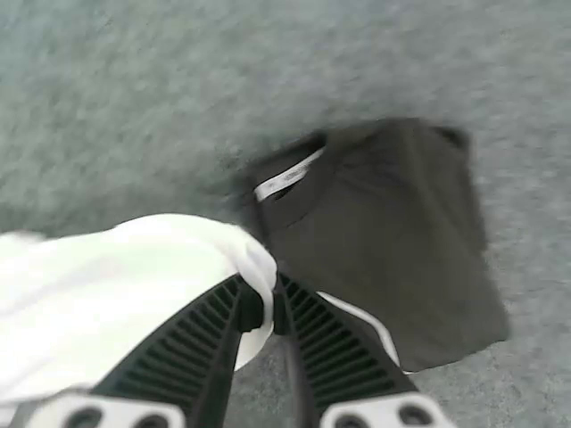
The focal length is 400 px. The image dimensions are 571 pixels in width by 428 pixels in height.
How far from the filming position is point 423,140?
10.93 inches

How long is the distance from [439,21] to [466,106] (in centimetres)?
6.9

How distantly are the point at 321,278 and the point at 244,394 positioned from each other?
9.5 centimetres

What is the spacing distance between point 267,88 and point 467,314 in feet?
0.69

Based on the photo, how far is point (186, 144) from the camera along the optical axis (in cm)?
28.7

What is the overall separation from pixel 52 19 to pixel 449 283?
328 millimetres

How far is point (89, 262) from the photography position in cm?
17.3

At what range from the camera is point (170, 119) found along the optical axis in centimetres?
28.7

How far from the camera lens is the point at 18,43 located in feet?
0.92

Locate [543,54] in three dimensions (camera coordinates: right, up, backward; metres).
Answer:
(0.208, 0.123, -0.322)

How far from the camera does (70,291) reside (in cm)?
17.1

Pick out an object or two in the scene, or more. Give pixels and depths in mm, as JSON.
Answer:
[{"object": "dark shirt", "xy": [384, 242], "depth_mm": 272}]

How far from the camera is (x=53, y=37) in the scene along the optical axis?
0.28 metres

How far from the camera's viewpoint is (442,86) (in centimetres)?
31.1

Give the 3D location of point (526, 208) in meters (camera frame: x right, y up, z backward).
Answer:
(0.185, 0.001, -0.308)
